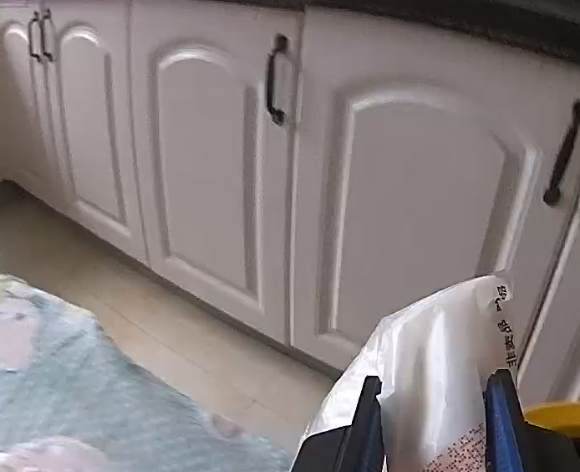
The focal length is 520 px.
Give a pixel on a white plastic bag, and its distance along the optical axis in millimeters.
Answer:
[445, 408], 103 millimeters

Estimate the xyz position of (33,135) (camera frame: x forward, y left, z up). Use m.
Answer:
(1.290, 0.728, 0.279)

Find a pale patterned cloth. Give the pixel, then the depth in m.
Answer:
(12, 374), 0.276 m

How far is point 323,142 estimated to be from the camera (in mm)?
697

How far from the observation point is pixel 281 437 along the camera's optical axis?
0.90 m

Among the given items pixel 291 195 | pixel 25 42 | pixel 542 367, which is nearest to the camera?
pixel 542 367

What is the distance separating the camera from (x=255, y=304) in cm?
95.6

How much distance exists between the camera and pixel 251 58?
28.15 inches

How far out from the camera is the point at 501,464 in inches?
3.34

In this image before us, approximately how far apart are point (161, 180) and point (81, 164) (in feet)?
1.09

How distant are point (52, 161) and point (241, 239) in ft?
2.34

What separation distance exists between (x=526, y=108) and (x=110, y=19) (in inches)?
30.46

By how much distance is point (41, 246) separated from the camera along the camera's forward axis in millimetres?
1379

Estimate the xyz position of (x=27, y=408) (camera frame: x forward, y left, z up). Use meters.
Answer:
(0.257, 0.157, -0.091)

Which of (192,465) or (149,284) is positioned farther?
(149,284)

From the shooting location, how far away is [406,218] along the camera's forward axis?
2.176 ft

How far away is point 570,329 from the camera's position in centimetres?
57.4

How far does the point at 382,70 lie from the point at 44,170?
1093 millimetres

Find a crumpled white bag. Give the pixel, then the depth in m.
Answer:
(12, 467), 0.176 m

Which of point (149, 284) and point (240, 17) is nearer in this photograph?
point (240, 17)
